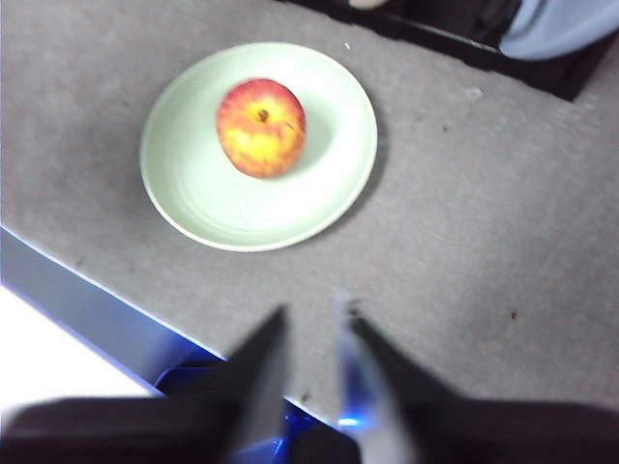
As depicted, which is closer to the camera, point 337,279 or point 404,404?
point 404,404

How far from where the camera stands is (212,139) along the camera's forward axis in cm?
39.5

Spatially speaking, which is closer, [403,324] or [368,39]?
[403,324]

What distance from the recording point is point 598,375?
304 millimetres

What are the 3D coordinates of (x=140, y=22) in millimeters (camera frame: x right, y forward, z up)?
(-184, 458, 218)

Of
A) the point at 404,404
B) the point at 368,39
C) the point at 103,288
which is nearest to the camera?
the point at 404,404

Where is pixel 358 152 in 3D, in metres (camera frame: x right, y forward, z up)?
(0.035, 0.370, 0.067)

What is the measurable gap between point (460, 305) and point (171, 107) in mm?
297

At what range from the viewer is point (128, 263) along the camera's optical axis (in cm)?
36.6

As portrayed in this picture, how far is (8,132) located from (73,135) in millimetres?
70

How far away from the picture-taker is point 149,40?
1.473 ft

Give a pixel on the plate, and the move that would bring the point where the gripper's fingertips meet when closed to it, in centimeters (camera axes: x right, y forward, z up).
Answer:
(213, 203), offset (-8.9, 23.9, 4.9)

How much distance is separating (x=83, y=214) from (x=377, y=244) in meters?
0.257

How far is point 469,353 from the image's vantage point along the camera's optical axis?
0.317m

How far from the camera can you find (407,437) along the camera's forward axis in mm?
69

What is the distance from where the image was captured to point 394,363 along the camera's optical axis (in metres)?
0.093

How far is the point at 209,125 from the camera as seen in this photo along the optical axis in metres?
0.400

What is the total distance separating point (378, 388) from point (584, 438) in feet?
0.121
